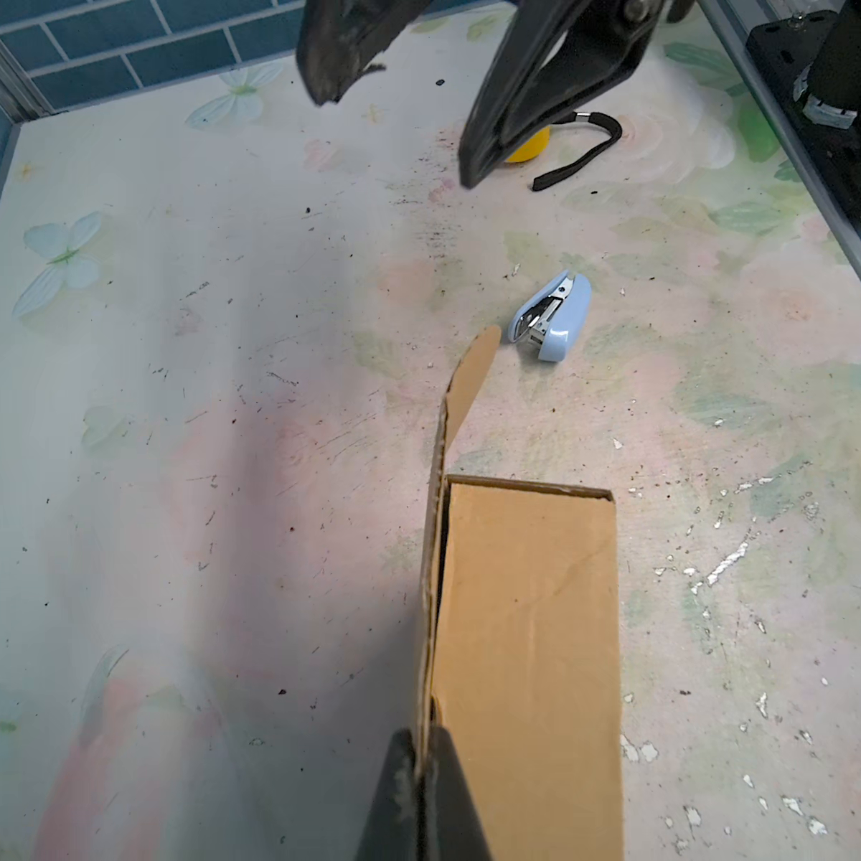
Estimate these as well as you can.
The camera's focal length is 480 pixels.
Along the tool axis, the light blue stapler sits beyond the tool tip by 26.7 centimeters.
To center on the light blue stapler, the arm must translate right.
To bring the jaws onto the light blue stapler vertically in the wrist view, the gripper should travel 2.9 centimeters up.
